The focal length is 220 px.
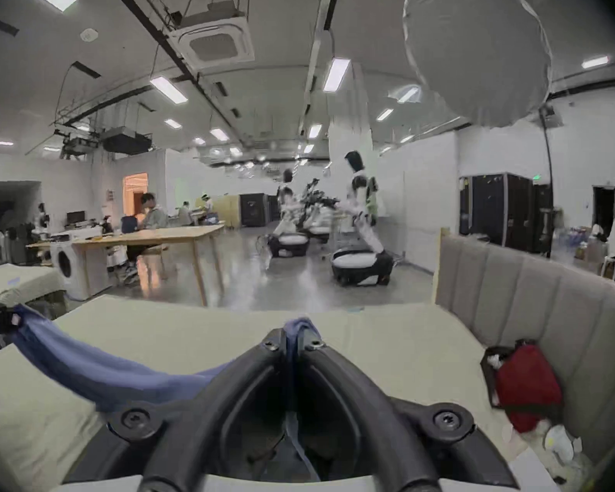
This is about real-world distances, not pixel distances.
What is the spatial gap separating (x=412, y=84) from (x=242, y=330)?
26.330 ft

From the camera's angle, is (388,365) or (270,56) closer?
(388,365)

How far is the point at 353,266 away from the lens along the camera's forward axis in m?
2.339

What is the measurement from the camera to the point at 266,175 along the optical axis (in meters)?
7.709

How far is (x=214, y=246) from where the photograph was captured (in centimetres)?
229.9

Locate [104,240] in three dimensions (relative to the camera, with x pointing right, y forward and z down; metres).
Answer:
(-1.997, 1.544, -0.035)

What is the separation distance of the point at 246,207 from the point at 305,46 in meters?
5.597

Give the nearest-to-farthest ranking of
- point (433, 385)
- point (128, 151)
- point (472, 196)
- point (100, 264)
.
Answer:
1. point (433, 385)
2. point (100, 264)
3. point (472, 196)
4. point (128, 151)

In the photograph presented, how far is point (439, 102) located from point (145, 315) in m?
9.380

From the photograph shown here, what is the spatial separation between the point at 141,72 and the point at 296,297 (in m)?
5.729

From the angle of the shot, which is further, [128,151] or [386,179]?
[128,151]

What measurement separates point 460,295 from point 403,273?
205.8 cm

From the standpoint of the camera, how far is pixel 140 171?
556.1 centimetres

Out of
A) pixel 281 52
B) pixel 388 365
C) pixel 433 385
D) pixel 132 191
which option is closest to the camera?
pixel 433 385

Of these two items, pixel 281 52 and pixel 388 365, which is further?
pixel 281 52

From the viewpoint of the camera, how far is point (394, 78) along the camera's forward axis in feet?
16.755

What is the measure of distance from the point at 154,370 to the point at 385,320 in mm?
894

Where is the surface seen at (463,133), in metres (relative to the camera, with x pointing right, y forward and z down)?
(5.495, 5.747, -3.792)

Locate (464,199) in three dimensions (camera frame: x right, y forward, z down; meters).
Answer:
(3.054, 3.499, -0.859)

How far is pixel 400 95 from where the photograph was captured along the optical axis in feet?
19.352

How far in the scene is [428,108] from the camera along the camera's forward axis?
639.9 cm

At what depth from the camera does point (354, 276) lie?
2.353m

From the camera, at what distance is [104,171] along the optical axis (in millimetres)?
4926
